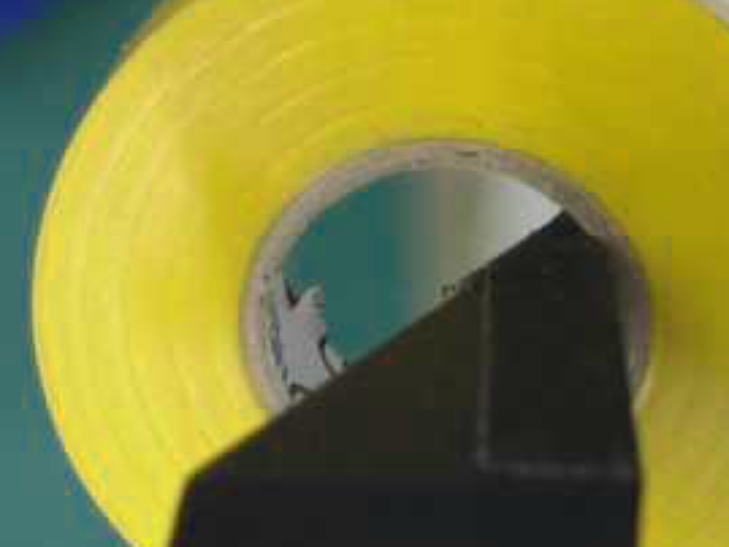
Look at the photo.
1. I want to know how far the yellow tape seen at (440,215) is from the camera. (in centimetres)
Approximately 24.1 cm
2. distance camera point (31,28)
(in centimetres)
Approximately 22.9 cm
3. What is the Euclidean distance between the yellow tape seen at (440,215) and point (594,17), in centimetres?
Approximately 10.5 cm
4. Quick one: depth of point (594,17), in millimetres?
Approximately 137 mm
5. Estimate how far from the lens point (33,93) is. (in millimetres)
Approximately 231 mm
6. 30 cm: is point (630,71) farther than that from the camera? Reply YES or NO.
NO
